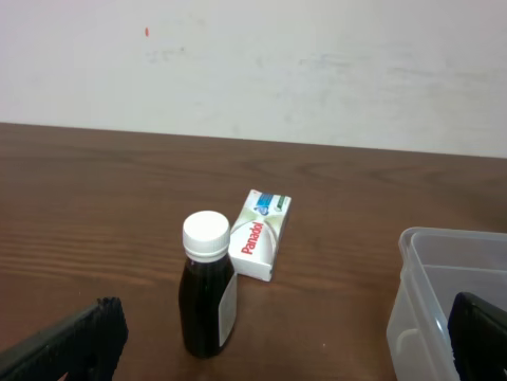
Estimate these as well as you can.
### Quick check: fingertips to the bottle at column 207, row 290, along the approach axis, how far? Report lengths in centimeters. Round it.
10cm.

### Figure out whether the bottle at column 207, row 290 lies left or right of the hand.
Left.

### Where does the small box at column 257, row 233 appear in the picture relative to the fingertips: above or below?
Above.

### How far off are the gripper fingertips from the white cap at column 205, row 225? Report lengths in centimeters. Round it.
13cm.

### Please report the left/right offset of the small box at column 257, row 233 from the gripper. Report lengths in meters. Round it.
Left 0.02m.

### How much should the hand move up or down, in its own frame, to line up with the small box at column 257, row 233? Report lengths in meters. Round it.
Down 0.12m.

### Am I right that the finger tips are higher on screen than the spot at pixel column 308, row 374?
Yes.

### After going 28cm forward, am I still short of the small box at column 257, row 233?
No.

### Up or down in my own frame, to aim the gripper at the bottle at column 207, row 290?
Down.

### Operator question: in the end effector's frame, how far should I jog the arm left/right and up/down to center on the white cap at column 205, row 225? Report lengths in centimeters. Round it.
Left 5cm, down 4cm.

